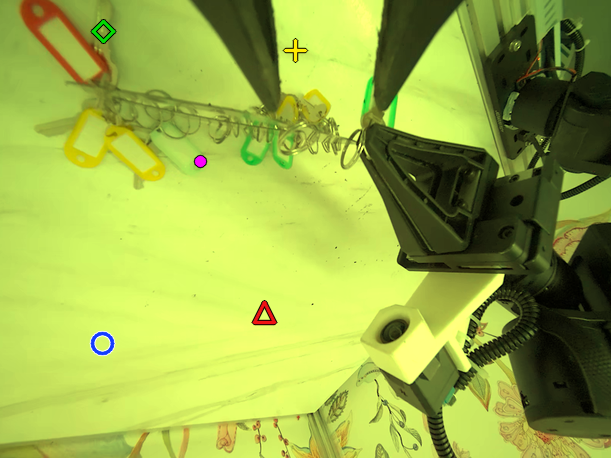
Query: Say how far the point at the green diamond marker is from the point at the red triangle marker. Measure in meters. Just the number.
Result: 0.330
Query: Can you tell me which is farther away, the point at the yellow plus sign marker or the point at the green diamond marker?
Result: point at the yellow plus sign marker
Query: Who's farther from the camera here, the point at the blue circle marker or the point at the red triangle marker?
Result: point at the red triangle marker
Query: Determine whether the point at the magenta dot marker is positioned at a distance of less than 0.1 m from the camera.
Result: no
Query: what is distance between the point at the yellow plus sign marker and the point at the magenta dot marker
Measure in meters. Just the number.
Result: 0.127
